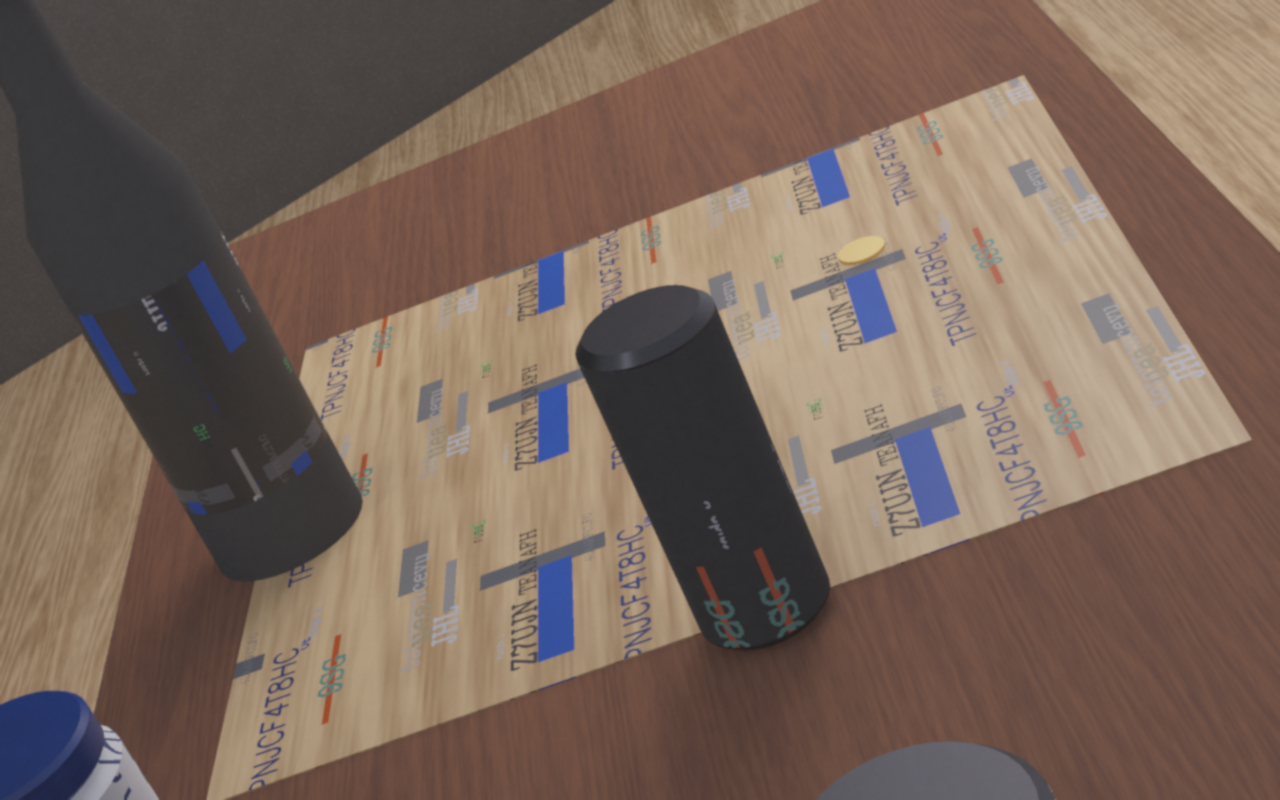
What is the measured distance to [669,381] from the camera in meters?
0.721

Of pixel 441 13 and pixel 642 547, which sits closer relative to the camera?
pixel 642 547

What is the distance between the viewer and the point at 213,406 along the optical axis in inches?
36.71

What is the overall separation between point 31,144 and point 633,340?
0.318 m

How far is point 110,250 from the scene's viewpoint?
2.934 ft

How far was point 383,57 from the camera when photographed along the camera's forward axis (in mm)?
3431

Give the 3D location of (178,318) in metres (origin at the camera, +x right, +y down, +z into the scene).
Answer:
(-0.202, -0.036, 0.914)

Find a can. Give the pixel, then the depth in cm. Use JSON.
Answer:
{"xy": [704, 466], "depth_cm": 73.7}

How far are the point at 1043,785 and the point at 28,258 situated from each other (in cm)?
278.0

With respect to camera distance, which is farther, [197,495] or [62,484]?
[62,484]

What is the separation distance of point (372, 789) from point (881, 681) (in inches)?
8.02

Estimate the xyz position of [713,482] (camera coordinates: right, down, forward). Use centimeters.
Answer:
(2.6, 2.9, 74.0)

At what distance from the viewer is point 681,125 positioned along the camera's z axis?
127.1 centimetres

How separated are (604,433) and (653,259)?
0.173m

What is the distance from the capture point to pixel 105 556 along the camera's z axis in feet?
8.301

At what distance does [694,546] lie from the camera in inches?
29.73

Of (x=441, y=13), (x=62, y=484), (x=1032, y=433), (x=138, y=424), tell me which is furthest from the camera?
(x=441, y=13)

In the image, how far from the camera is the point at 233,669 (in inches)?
36.10
